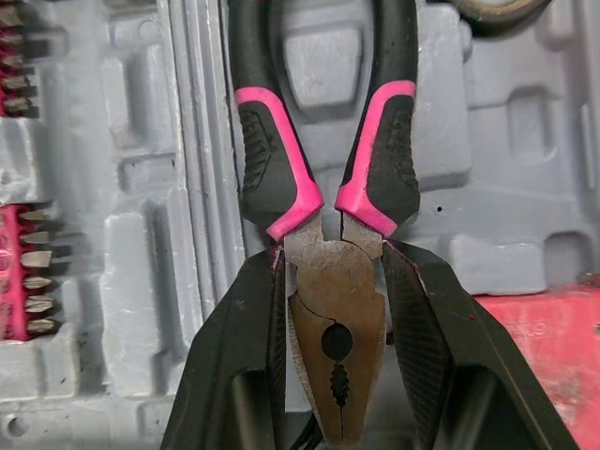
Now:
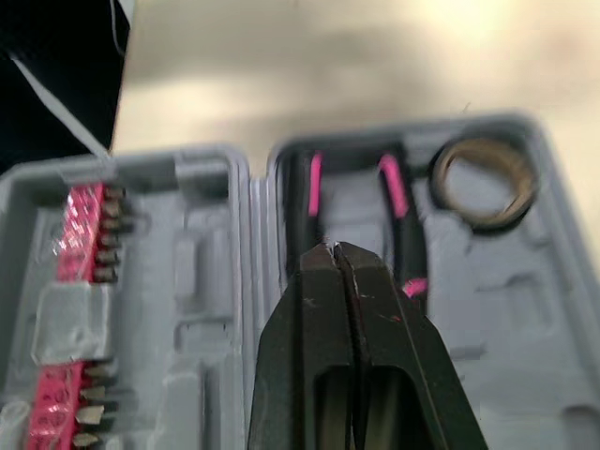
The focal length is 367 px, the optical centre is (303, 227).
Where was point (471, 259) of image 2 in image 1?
[468, 67]
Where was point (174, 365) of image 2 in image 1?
[119, 204]
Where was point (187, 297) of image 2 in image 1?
[123, 130]
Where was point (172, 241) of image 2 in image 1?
[98, 61]
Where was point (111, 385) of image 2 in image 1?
[57, 230]
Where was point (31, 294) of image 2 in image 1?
out of view
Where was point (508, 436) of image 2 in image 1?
[484, 264]
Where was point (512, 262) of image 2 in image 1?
[520, 71]
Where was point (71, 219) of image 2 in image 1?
out of view
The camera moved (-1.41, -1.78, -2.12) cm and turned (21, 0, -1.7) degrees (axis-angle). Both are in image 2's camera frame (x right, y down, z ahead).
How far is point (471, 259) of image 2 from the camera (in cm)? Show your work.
Same point in image 1: (468, 67)
Lens distortion: small
Without the rotation = (468, 67) rotated by (-21, 0, 1.7) degrees = (457, 215)
Disparity in y = 215 - 259 = -44 px
Pixels from centre = 215 - 227 = -12 px
Depth = (focal length × move down - pixels from centre × move ahead) / disparity = (367 × (-1.78) - (-12) × (-2.12)) / (-44) = (-653.26 - 25.44) / (-44) = -678.7 / (-44) = 15.4 cm
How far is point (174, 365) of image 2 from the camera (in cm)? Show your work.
Same point in image 1: (119, 204)
Lens distortion: small
Without the rotation = (119, 204) rotated by (-21, 0, 1.7) degrees = (110, 336)
Disparity in x = 110 - 174 = -64 px
Pixels from centre = 110 - 303 = -193 px
Depth = (focal length × move right - pixels from centre × move ahead) / disparity = (367 × (-1.41) - (-193) × (-2.12)) / (-64) = (-517.47 - 409.16) / (-64) = -926.63 / (-64) = 14.5 cm
